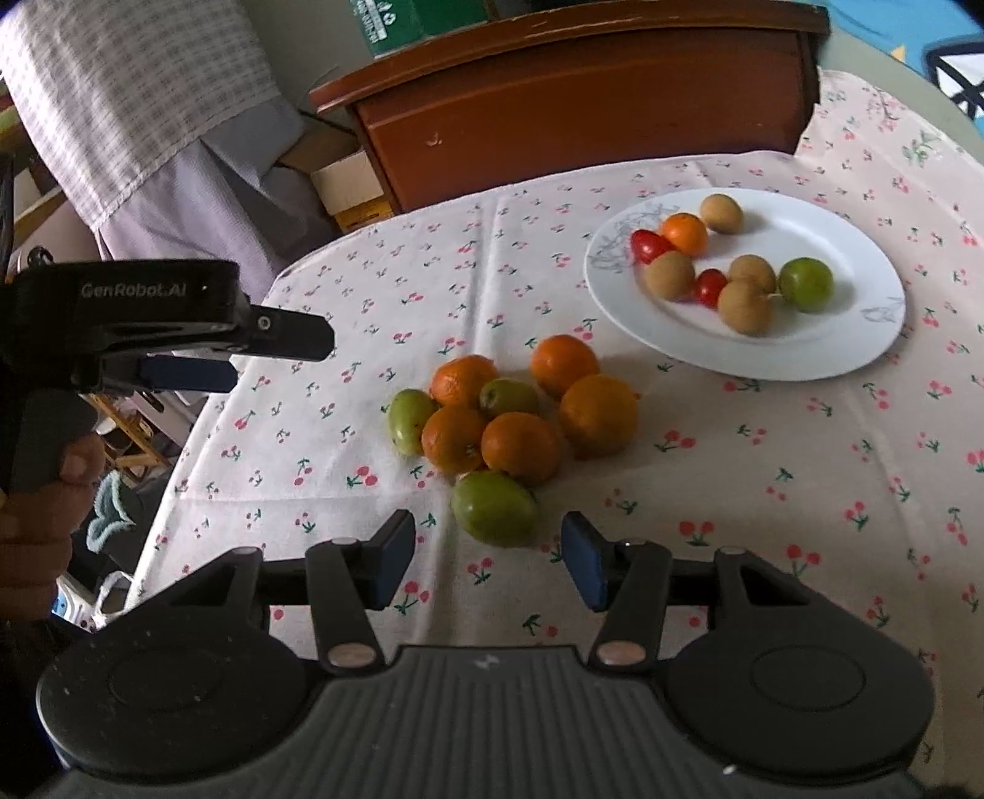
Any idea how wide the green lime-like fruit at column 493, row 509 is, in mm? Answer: 33 mm
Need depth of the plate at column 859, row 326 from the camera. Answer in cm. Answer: 17.8 cm
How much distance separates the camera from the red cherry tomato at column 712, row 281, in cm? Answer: 21.7 cm
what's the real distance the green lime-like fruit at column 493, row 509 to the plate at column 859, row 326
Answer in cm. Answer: 21.0 cm
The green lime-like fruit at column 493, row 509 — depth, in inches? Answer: 6.5 in
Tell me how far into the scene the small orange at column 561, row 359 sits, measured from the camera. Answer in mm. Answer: 206 mm
